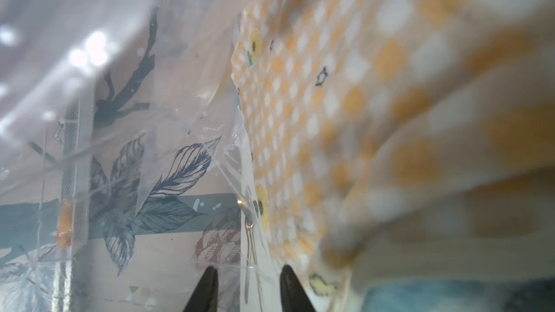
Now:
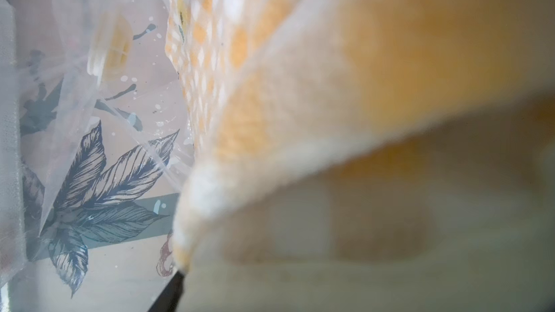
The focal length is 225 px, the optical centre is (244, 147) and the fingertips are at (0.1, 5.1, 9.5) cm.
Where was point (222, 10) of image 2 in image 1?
[313, 57]
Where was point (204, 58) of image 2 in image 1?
[280, 86]
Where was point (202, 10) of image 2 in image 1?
[284, 49]
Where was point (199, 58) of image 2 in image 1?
[273, 84]
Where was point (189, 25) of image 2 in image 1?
[262, 54]
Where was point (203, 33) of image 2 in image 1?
[282, 66]
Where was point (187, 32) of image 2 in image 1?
[259, 59]
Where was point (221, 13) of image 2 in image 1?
[310, 58]
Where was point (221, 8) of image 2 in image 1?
[310, 54]
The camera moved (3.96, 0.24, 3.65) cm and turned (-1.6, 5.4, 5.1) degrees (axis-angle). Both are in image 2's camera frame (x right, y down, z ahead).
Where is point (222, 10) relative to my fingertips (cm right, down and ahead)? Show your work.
Same point in image 1: (313, 57)
Lens distortion: small
With the camera's turn undone = (313, 57) rotated by (1.6, -5.4, -5.1) degrees = (283, 47)
Parallax in x = 283 − 222 = 61 px
Pixels from centre = 283 − 244 = 39 px
Depth = (focal length × move right − pixels from centre × move ahead) ÷ parallax = (225 × 3.96 − 39 × 3.65) ÷ 61 = (891 − 142.35) ÷ 61 = 748.65 ÷ 61 = 12.3 cm
Right of the camera ≈ -1.2 cm
Down from the camera ≈ -7.0 cm
From the fingertips = (right, down, depth) − fingertips = (-1.2, -7.0, 12.3) − (0.1, 5.1, 9.5) = (-1.3, -12.1, 2.8) cm
Between the fingers? no
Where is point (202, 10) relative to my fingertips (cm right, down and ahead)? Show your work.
Same point in image 1: (284, 49)
Lens distortion: small
With the camera's turn undone = (284, 49) rotated by (1.6, -5.4, -5.1) degrees = (254, 40)
Parallax in x = 254 − 202 = 52 px
Pixels from centre = 254 − 244 = 10 px
Depth = (focal length × move right − pixels from centre × move ahead) ÷ parallax = (225 × 3.96 − 10 × 3.65) ÷ 52 = (891 − 36.5) ÷ 52 = 854.5 ÷ 52 = 16.4 cm
Right of the camera ≈ -3.1 cm
Down from the camera ≈ -9.3 cm
From the fingertips = (right, down, depth) − fingertips = (-3.1, -9.3, 16.4) − (0.1, 5.1, 9.5) = (-3.2, -14.4, 6.9) cm
Between the fingers? no
